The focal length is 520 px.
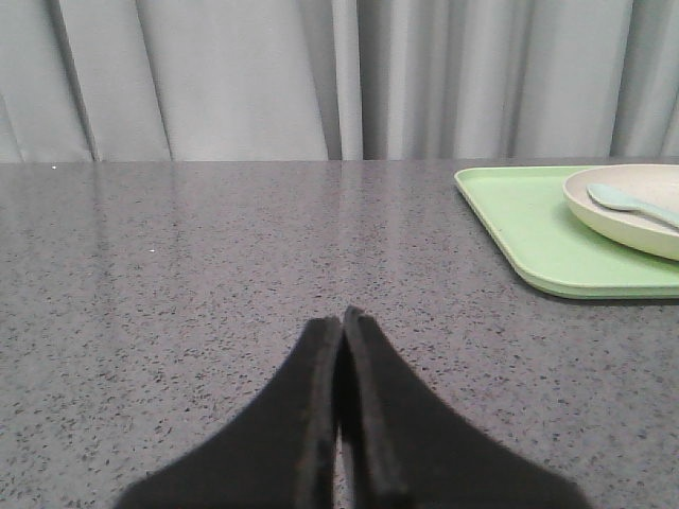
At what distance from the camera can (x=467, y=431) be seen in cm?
7.2

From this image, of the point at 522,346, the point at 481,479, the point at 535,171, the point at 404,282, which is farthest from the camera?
the point at 535,171

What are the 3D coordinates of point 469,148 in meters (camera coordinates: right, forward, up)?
(0.162, 0.653, 0.103)

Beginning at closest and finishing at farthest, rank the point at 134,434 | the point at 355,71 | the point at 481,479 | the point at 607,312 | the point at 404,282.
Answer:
the point at 481,479 → the point at 134,434 → the point at 607,312 → the point at 404,282 → the point at 355,71

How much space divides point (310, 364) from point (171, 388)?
178 millimetres

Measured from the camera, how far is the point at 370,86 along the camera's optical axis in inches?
24.95

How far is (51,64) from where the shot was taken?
0.597 meters

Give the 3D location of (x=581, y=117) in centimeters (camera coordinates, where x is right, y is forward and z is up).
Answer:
(29.5, 63.9, 13.9)

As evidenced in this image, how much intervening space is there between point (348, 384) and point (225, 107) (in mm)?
566

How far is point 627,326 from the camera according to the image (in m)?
0.291

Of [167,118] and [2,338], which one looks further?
[167,118]

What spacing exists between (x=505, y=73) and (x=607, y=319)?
41.2 centimetres

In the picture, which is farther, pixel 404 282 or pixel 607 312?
pixel 404 282

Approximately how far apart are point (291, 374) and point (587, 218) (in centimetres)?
35.4

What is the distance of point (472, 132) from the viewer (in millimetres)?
645

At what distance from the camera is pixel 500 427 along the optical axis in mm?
220

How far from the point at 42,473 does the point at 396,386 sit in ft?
0.604

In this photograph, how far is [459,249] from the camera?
390mm

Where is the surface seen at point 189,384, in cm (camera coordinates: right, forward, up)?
(-7.2, 25.1, -7.4)

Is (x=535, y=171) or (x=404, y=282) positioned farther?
(x=535, y=171)

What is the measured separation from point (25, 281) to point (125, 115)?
1.049 ft

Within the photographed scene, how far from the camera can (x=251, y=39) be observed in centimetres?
59.4

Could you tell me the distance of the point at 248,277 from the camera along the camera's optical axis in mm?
354
